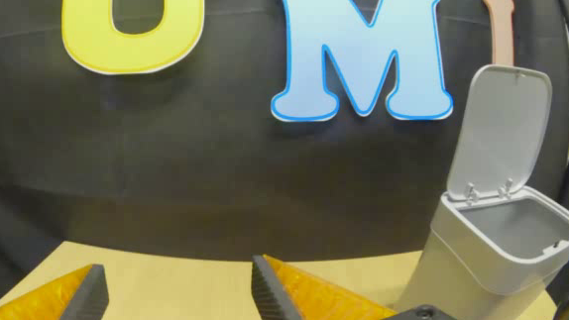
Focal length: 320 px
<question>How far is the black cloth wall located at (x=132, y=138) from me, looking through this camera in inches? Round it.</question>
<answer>22 inches.</answer>
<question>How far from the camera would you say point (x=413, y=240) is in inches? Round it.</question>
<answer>28 inches.</answer>
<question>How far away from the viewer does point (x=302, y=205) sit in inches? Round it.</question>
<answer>25 inches.</answer>
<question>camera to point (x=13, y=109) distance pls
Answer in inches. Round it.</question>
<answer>19 inches.</answer>
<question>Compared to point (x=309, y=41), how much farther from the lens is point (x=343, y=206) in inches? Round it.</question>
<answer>4 inches.</answer>
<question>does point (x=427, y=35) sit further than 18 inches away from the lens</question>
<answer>Yep.</answer>
